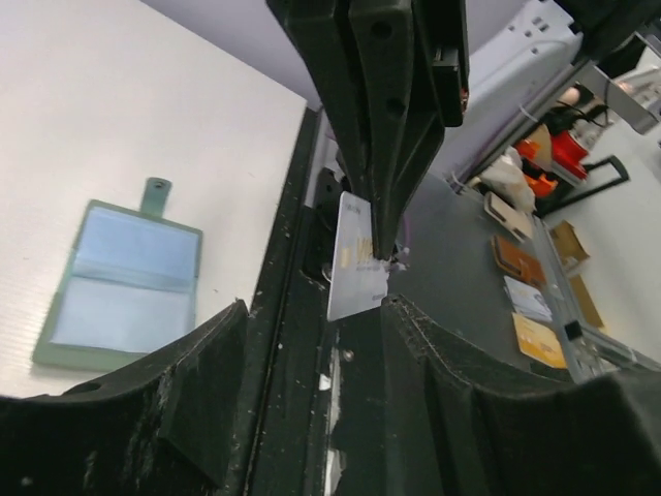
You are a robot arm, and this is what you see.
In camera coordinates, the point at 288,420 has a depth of 13.6 in.
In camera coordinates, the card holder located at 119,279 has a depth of 12.9 in.
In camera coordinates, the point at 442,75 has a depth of 7.2 in.
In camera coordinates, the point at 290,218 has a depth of 19.6 in.
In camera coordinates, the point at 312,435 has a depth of 13.7 in.
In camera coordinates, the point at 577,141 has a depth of 50.5 in.
